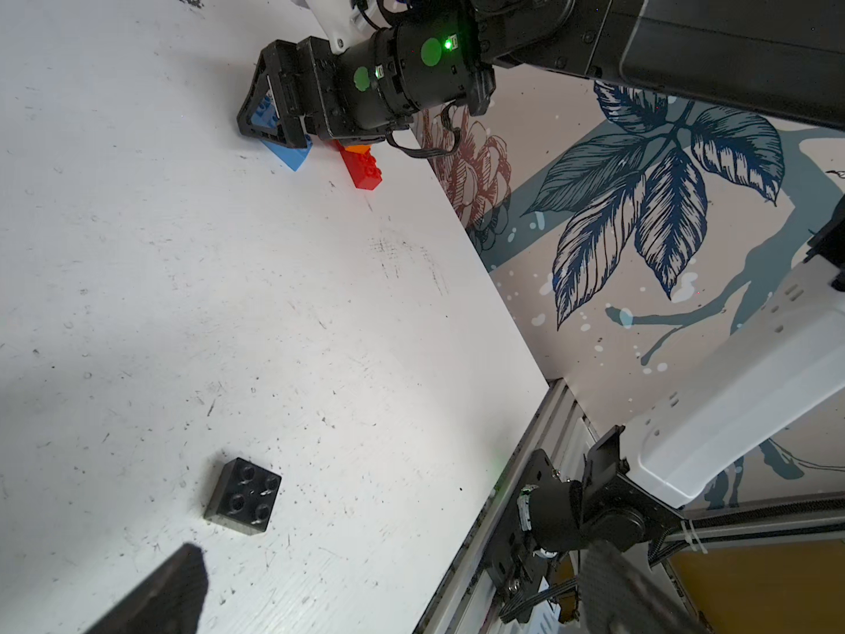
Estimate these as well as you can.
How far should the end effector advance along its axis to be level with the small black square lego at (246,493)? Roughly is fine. 10 centimetres
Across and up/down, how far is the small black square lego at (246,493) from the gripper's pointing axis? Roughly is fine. left by 9 centimetres and down by 9 centimetres
